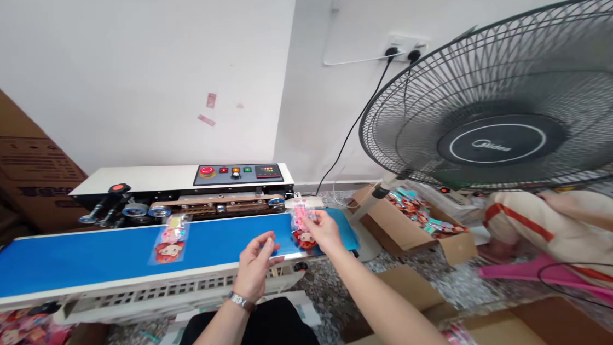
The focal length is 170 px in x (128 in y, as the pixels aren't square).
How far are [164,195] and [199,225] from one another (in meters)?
0.142

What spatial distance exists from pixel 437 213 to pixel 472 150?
82.3 centimetres

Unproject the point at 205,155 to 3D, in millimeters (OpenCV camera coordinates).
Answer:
(-342, -76, 529)

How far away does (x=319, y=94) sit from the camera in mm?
673

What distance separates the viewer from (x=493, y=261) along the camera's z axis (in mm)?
1082

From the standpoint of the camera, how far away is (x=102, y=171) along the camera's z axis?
381 millimetres

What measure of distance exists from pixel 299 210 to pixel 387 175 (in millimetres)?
376

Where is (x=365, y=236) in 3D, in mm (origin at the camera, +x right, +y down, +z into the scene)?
(294, 437, 995)

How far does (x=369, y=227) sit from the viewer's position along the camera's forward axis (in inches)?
40.73

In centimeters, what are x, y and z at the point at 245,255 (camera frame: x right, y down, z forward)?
(-11.9, 20.9, 32.7)

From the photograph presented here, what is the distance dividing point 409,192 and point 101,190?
3.992 ft

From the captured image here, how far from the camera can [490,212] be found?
3.296 ft

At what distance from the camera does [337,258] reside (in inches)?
14.04

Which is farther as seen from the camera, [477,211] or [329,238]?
[477,211]

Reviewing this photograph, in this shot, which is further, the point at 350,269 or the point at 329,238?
the point at 329,238

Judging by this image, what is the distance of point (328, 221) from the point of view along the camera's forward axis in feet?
1.403

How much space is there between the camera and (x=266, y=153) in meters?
0.603

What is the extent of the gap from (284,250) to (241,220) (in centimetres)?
15.6

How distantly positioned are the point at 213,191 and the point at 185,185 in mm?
74

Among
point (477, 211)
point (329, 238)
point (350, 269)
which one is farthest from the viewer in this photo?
point (477, 211)

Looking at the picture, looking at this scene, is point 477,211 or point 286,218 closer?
point 286,218

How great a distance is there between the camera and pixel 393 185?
701 millimetres

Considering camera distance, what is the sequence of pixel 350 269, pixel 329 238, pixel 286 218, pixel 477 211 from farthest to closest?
pixel 477 211 > pixel 286 218 > pixel 329 238 > pixel 350 269
